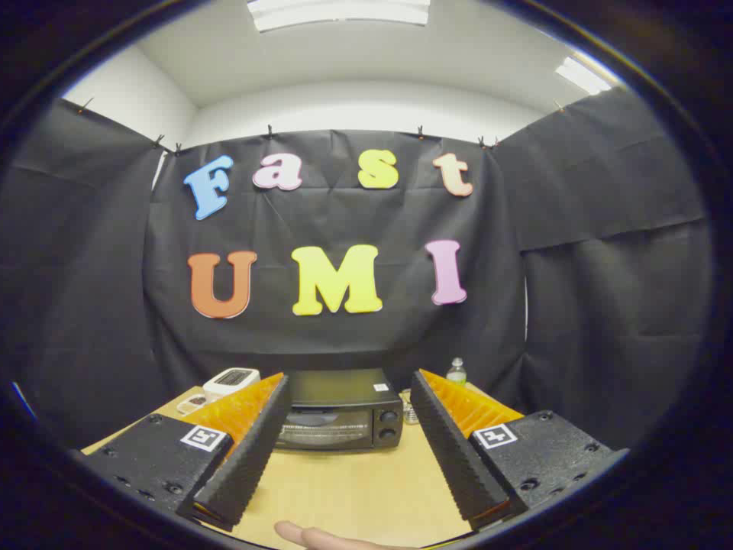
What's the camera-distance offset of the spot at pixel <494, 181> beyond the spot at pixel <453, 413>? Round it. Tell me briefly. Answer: Roughly 109cm farther from the camera.
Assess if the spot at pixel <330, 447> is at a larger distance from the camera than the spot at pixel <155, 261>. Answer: no
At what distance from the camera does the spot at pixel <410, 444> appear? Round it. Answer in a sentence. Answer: The spot at pixel <410, 444> sits about 48cm away.
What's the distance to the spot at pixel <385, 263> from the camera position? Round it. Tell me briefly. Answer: 104cm from the camera.
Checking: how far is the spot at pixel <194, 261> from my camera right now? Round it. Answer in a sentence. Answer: I'd say 91cm.
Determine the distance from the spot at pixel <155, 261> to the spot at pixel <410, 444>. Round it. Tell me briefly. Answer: About 125cm, straight-line.
